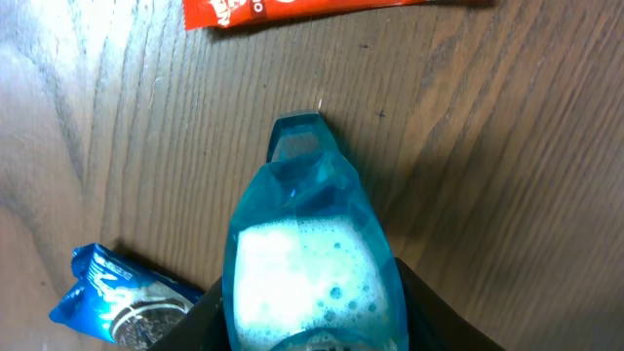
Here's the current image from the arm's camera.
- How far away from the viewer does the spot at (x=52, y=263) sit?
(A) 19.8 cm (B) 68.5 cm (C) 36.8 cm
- (A)
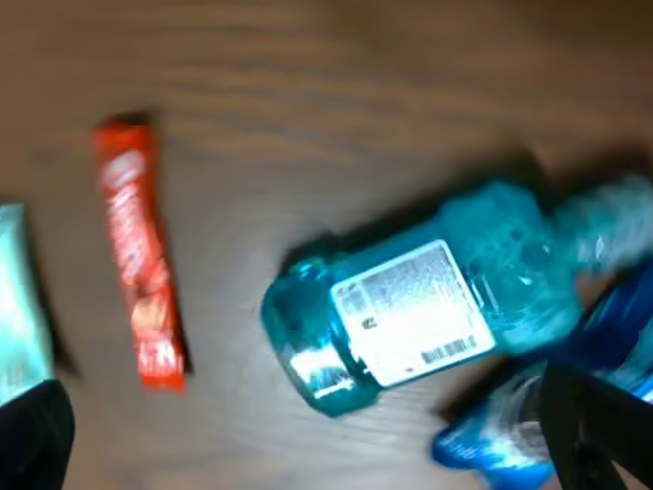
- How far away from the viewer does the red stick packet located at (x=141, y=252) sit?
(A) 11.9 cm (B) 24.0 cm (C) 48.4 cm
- (B)
